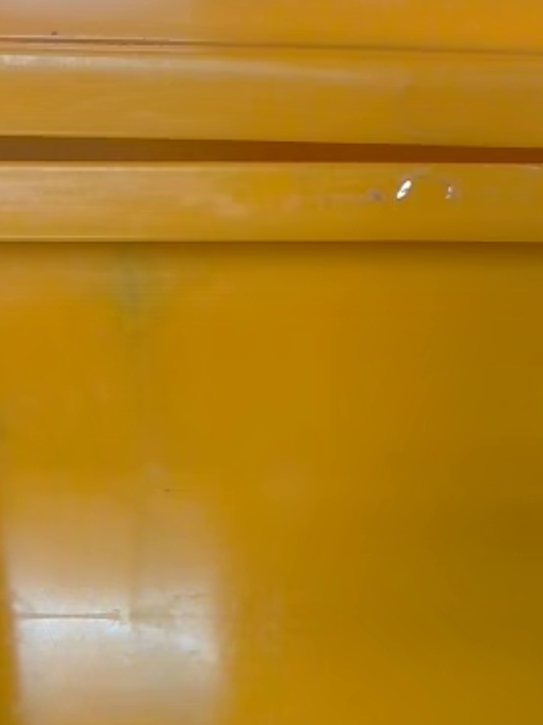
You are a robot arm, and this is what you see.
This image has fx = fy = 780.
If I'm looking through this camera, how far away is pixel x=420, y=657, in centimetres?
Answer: About 26.3 cm
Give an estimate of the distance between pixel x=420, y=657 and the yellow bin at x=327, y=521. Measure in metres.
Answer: About 0.065 m
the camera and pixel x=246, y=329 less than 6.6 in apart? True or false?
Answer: False
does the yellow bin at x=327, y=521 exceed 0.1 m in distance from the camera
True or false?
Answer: True
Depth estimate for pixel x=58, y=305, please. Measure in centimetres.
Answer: About 22.7 cm
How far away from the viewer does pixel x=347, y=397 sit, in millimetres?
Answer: About 233 mm
